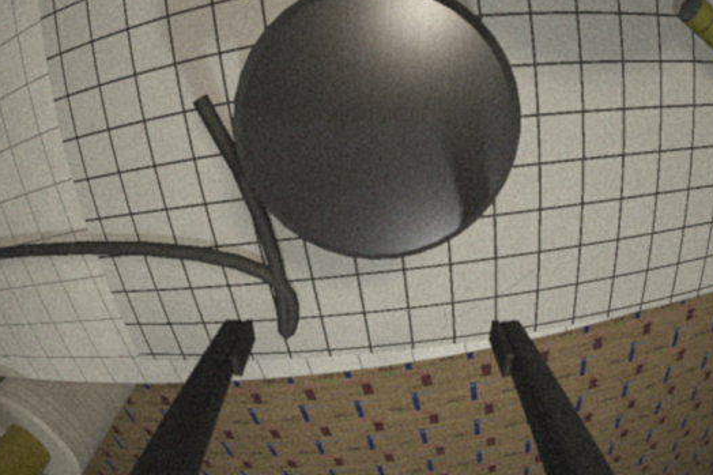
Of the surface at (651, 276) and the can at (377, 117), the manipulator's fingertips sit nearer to the can at (377, 117).
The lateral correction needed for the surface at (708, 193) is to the right.
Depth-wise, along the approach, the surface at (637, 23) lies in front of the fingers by 0.054 meters.
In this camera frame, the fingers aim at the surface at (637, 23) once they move up.
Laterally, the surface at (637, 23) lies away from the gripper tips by 0.102 meters to the right.
